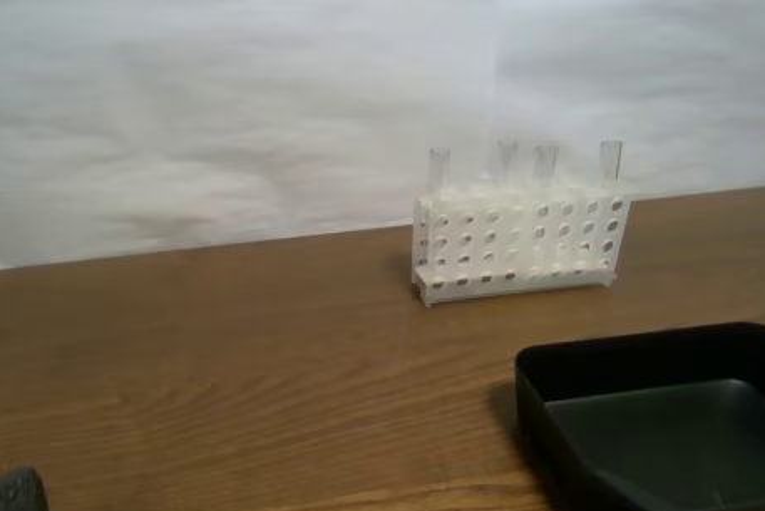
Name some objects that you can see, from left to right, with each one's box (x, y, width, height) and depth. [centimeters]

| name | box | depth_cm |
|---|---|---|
| white test tube rack | [412, 141, 219, 166] | 47.0 |
| clear test tube | [427, 147, 23, 47] | 60.0 |
| clear test tube | [484, 139, 35, 45] | 61.8 |
| clear test tube | [534, 142, 23, 44] | 62.3 |
| clear test tube | [599, 141, 24, 42] | 61.9 |

